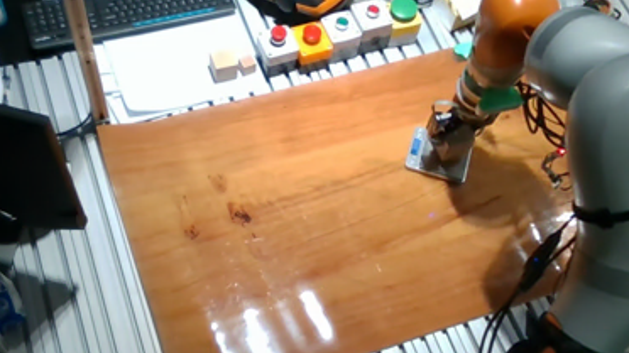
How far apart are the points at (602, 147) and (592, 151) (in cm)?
1.3
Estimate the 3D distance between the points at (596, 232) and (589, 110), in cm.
15.3
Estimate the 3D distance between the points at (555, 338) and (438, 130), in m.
0.612
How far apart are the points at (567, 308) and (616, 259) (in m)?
0.094
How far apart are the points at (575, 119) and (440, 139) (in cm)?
66.6
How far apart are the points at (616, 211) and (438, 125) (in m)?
0.617
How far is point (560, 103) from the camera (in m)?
1.041
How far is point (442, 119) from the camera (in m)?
1.446
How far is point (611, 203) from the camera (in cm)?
87.5
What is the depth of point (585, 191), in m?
0.896
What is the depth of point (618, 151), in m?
0.842
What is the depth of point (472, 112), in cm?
140.8
